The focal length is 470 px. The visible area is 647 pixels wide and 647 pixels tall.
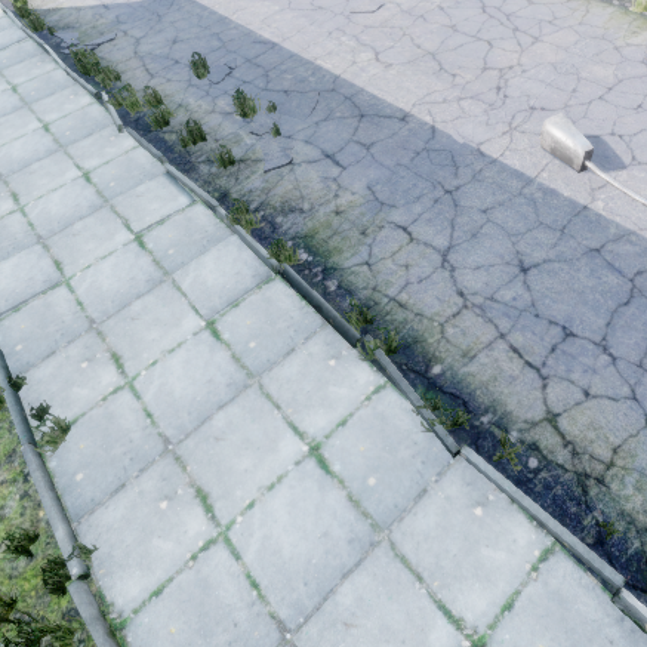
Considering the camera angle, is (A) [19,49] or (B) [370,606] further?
(A) [19,49]

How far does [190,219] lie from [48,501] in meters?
3.66

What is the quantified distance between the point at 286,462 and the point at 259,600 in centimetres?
107

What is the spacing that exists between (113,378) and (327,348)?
2.38m

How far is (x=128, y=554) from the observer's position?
461 cm

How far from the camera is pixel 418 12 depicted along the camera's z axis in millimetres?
9020

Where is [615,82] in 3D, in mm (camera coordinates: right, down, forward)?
(4724, -3909, 6756)

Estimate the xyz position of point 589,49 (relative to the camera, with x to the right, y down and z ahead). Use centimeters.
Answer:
(469, -483, 734)

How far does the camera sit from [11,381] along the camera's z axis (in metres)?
5.65

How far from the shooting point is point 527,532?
3967 mm

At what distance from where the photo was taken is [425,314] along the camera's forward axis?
17.2 ft

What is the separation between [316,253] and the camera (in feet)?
19.8

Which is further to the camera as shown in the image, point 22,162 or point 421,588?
point 22,162

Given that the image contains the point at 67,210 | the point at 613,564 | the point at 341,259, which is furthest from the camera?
the point at 67,210

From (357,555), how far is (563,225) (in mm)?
4322

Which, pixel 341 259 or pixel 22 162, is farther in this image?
pixel 22 162

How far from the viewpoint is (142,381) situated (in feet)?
18.1

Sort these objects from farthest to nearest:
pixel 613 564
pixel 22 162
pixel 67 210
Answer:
1. pixel 22 162
2. pixel 67 210
3. pixel 613 564

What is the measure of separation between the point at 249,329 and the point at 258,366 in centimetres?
51

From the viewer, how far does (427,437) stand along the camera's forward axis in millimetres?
4542

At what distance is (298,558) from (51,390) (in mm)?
3342

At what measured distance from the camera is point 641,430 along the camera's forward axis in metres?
4.14

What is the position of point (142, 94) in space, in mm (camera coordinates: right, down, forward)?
(-3349, -4355, 8946)
